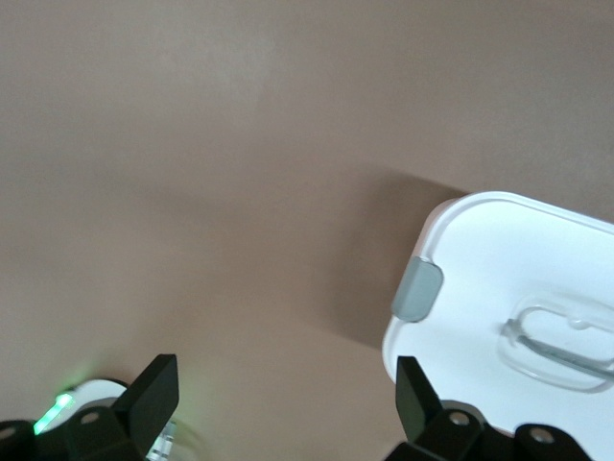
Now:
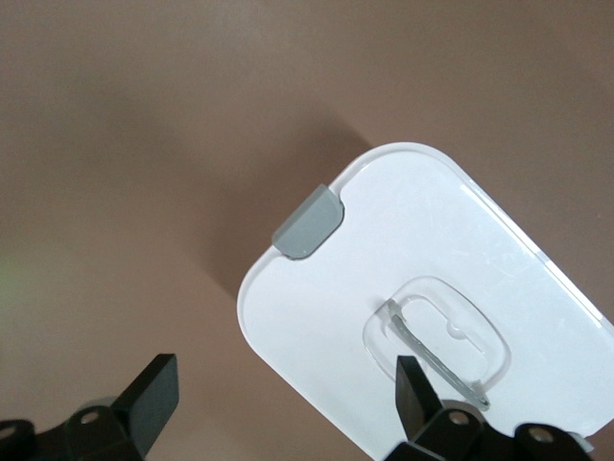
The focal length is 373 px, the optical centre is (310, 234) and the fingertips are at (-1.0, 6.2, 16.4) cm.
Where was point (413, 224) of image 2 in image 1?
[504, 257]
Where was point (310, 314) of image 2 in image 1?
[447, 355]
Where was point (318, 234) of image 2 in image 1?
[429, 297]
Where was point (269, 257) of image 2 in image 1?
[397, 326]
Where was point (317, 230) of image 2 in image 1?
[426, 294]
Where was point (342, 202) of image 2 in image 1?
[436, 265]
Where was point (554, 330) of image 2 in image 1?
out of view
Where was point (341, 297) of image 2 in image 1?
[467, 333]
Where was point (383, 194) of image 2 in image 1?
[469, 245]
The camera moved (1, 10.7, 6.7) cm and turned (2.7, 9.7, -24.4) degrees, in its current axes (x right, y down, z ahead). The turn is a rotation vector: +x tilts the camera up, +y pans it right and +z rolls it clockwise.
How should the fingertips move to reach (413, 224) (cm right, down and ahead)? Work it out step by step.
Same point in image 1: (504, 257)
Lens distortion: small
Corrected for the turn = (504, 257) rotated by (-2.7, -9.7, 24.4) degrees = (404, 333)
Shift in y = 333 - 224 = 109 px
Pixels from centre = 333 - 234 = 99 px
Depth = (focal length × move down - pixels from centre × move ahead) / shift = (373 × 10.7 - 99 × 6.7) / 109 = (3991.1 - 663.3) / 109 = 3327.8 / 109 = 30.5 cm
Right of the camera ≈ 8.6 cm
Down from the camera ≈ -0.9 cm
From the fingertips = (right, down, depth) - fingertips = (8.6, -0.9, 30.5) - (-1.0, 6.2, 16.4) = (9.6, -7.1, 14.1) cm
Between the fingers? no
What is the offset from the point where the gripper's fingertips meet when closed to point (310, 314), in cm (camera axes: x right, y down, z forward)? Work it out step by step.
Same point in image 1: (447, 355)
Lens distortion: small
Corrected for the turn = (447, 355) rotated by (-2.7, -9.7, 24.4) degrees = (319, 402)
Shift in y = 402 - 314 = 88 px
Pixels from centre = 402 - 234 = 168 px
Depth = (focal length × move down - pixels from centre × move ahead) / shift = (373 × 10.7 - 168 × 6.7) / 88 = (3991.1 - 1125.6) / 88 = 2865.5 / 88 = 32.6 cm
Right of the camera = (x - centre x) × depth / focal length = (310 - 310) × 32.6 / 373 = 0.0 cm
Down from the camera = (y - centre y) × depth / focal length = (314 - 234) × 32.6 / 373 = 7.0 cm
From the fingertips = (right, down, depth) - fingertips = (0.0, 7.0, 32.6) - (-1.0, 6.2, 16.4) = (1.0, 0.8, 16.2) cm
Between the fingers? no
